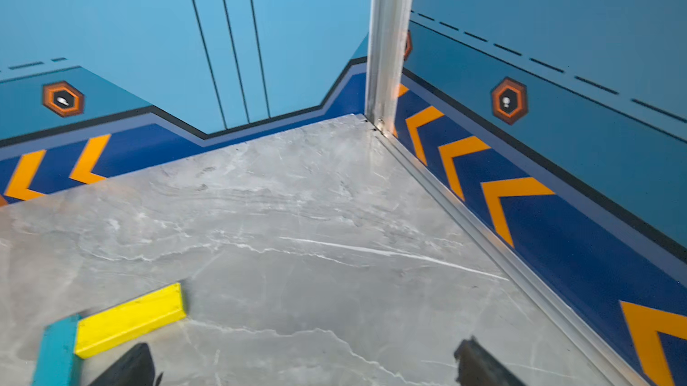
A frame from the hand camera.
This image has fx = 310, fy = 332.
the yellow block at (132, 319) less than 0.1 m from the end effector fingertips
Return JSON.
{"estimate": false}

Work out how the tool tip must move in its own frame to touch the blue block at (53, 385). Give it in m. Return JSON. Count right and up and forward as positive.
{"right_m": -0.202, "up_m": -0.154, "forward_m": 0.086}

